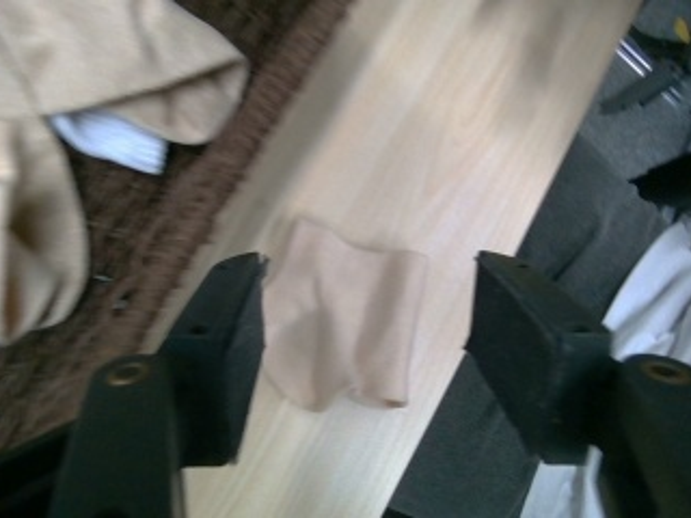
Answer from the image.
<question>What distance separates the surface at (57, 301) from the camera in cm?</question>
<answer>19.3 cm</answer>
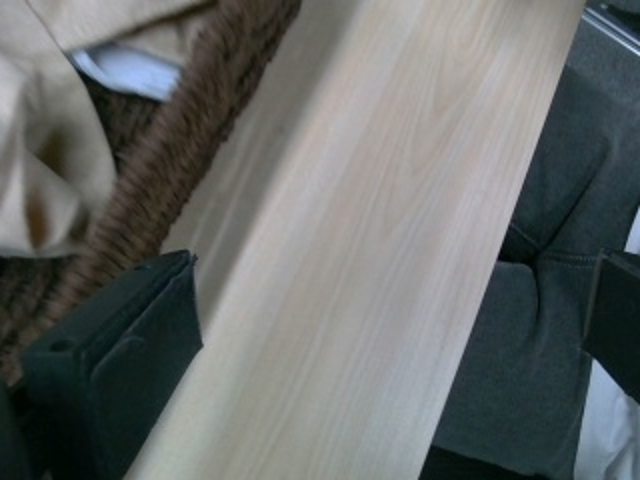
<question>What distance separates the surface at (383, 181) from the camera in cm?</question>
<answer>25.0 cm</answer>
